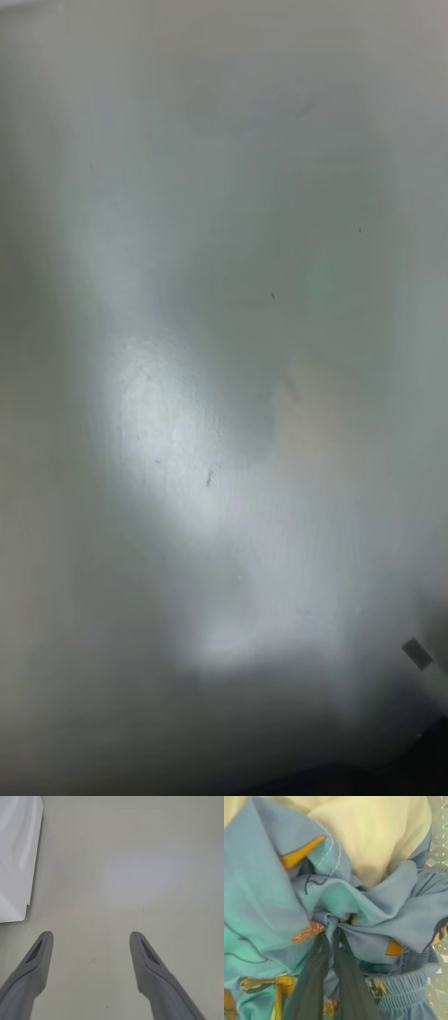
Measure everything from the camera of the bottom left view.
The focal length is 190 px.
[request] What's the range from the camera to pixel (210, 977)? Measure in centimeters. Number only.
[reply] 33.3
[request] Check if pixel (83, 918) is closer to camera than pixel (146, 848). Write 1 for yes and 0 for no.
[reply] 1
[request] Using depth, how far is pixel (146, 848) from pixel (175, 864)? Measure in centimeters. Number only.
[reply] 7.8
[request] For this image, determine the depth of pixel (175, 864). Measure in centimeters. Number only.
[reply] 44.6
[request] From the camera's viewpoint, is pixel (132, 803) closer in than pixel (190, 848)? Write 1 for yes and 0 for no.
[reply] 0
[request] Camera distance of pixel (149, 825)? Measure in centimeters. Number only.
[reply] 51.4
